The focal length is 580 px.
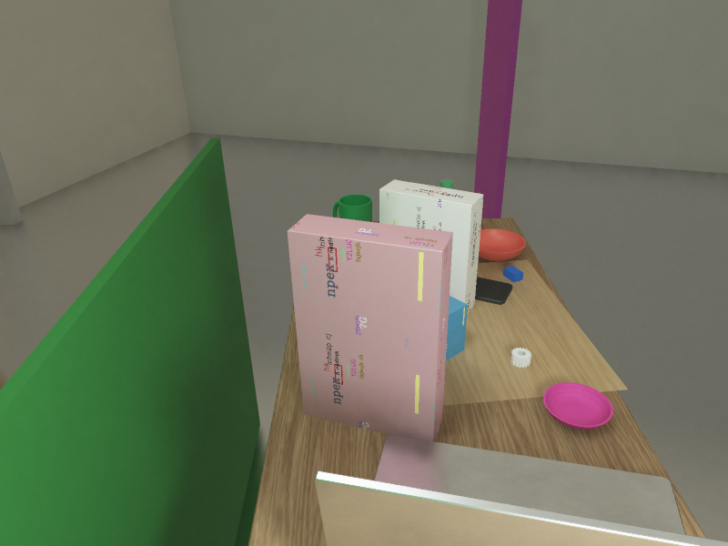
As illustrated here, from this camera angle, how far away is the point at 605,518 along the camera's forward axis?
642mm

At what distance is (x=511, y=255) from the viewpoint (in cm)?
118.3

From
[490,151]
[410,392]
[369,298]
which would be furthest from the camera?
[490,151]

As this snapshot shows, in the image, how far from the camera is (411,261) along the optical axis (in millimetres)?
642

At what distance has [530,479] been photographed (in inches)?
27.26

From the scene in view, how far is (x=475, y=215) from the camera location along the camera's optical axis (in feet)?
3.116

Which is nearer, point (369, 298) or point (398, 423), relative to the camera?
point (369, 298)

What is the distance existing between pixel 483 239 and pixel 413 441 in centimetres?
63.7

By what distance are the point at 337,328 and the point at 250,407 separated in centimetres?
98.3

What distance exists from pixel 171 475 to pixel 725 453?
149.2 centimetres

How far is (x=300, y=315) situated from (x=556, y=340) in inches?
18.34

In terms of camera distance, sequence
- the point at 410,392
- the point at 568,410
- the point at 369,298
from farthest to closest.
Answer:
the point at 568,410 > the point at 410,392 > the point at 369,298

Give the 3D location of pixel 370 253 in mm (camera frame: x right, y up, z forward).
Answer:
(8, 22, 656)

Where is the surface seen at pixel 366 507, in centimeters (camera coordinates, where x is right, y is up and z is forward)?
(0.2, -18.0, 44.2)

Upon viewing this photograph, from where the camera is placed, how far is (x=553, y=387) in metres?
0.827

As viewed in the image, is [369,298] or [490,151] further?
[490,151]

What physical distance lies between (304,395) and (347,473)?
0.128m

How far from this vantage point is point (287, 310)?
2.321m

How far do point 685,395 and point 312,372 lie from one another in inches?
60.48

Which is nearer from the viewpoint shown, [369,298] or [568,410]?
[369,298]

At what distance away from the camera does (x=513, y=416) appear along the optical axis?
0.805 meters

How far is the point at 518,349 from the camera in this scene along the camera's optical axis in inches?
35.93

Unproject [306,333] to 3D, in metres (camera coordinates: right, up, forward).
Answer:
(-0.075, -0.078, 0.745)
